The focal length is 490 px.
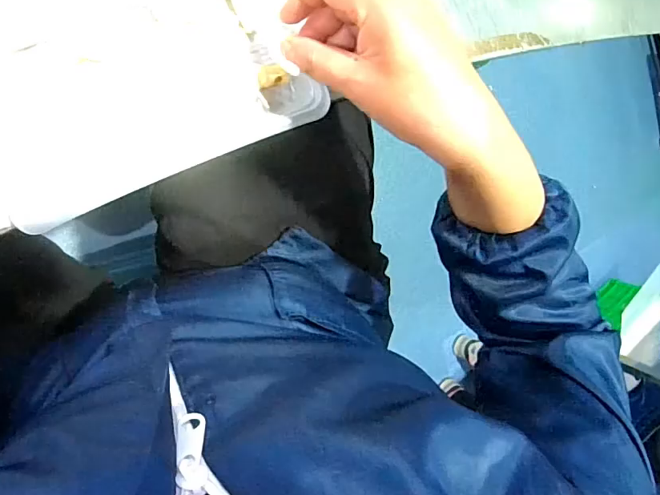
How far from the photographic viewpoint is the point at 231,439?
0.157m

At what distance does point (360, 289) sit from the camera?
450mm

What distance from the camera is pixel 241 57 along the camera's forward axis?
0.304 meters

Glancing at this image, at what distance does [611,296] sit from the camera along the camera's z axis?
1640mm

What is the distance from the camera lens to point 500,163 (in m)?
0.257

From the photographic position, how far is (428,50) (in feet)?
0.776

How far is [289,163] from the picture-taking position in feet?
1.356

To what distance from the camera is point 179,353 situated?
0.720ft

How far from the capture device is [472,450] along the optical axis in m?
0.173
